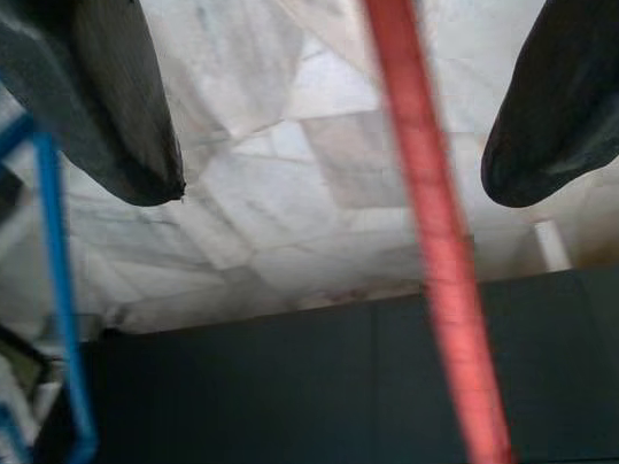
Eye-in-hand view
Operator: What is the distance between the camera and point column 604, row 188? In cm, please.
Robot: Approximately 92.7 cm.
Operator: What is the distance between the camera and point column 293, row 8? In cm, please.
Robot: Approximately 73.7 cm.
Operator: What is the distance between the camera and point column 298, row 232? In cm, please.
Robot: Approximately 111.3 cm.
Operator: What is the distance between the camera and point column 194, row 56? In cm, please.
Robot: Approximately 81.5 cm.
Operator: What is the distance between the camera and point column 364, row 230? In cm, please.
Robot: Approximately 108.5 cm.
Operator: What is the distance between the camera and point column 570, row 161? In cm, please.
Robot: Approximately 7.4 cm.
